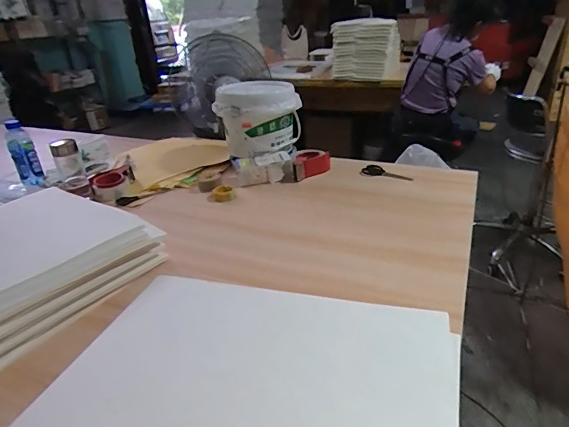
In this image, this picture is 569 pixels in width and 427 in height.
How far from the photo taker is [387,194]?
1096 millimetres

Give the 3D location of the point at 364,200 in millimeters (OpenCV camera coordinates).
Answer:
(218, -35, 1066)

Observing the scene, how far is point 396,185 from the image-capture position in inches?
45.15

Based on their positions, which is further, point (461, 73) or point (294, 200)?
point (461, 73)

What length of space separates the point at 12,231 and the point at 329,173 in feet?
2.788

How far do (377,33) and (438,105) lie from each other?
71.1 cm

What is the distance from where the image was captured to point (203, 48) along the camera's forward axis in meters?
2.184

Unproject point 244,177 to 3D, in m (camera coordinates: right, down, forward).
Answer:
(-0.121, -0.112, 1.228)

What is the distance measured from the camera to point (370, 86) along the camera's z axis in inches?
101.04

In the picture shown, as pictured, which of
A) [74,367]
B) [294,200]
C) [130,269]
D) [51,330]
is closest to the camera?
[74,367]

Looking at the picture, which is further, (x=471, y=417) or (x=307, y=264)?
(x=471, y=417)

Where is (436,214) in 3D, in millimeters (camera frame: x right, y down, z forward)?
(380, 2, 969)

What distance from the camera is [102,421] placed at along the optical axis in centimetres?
53.1

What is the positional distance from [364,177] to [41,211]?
0.863 meters

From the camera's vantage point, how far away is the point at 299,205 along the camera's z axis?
1.076 meters

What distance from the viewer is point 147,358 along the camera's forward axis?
597mm

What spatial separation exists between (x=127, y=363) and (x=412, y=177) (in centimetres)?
92.6

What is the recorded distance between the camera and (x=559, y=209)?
1.547m

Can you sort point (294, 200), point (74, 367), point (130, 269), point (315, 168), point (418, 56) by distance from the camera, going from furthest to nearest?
point (418, 56), point (315, 168), point (294, 200), point (130, 269), point (74, 367)

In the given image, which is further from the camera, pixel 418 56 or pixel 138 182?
pixel 418 56

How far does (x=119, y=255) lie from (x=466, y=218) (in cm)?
78.4

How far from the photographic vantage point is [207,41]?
7.087 feet

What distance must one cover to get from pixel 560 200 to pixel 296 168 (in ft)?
3.641
